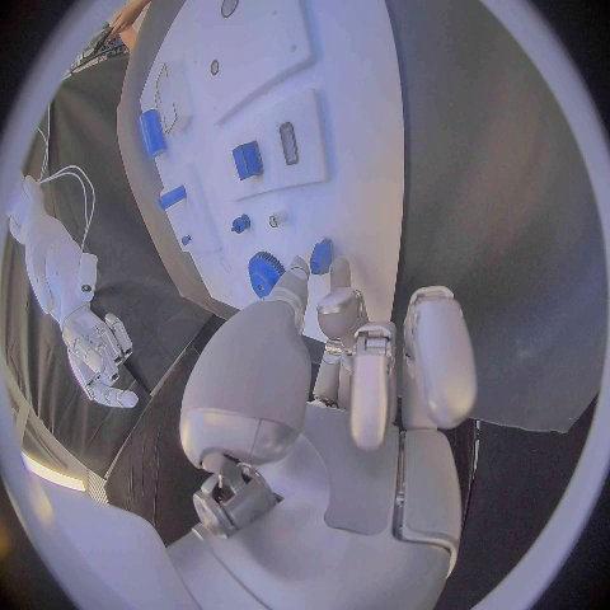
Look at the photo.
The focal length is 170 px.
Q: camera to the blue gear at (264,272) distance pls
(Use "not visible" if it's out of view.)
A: about 7.5 inches
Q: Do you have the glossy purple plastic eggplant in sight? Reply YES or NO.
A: NO
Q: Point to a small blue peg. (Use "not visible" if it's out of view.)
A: (322,254)
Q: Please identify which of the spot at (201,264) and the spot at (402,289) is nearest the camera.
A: the spot at (402,289)
